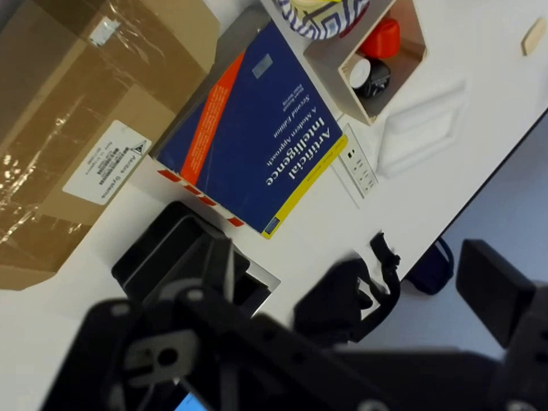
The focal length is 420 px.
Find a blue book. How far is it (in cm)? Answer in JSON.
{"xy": [256, 140], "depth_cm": 48.4}
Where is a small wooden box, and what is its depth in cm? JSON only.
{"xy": [329, 53], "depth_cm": 49.7}
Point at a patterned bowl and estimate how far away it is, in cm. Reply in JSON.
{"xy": [319, 20], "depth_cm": 47.8}
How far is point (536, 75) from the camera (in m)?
1.032
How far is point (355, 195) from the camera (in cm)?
77.6
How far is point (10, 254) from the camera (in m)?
0.358
